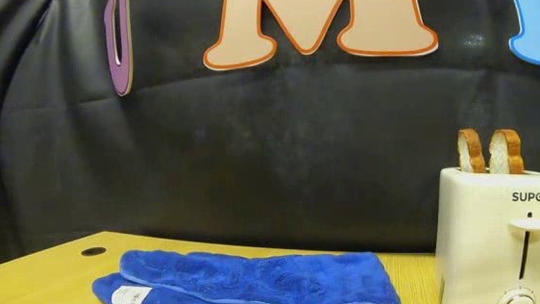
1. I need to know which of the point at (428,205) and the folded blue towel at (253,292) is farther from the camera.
the point at (428,205)
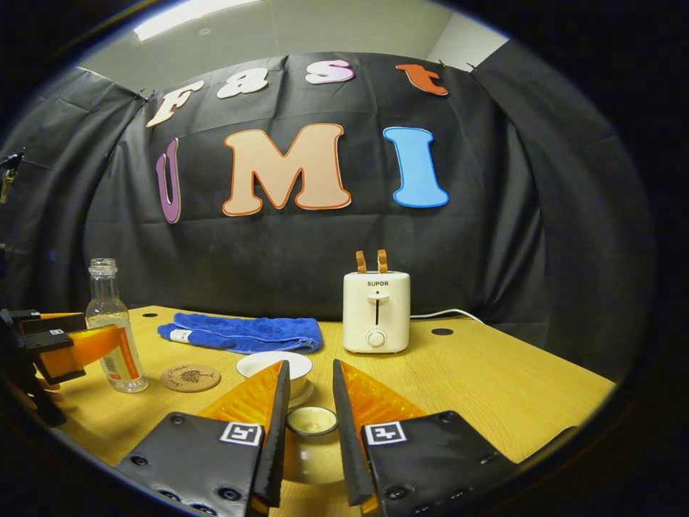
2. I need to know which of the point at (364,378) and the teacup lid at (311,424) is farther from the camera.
the point at (364,378)
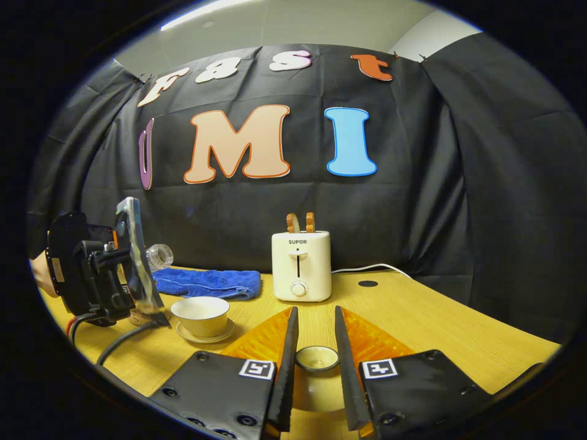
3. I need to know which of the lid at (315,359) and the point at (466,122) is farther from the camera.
the point at (466,122)
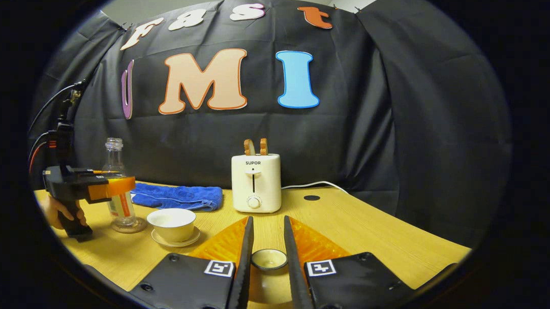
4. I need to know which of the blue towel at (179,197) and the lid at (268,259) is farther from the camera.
the blue towel
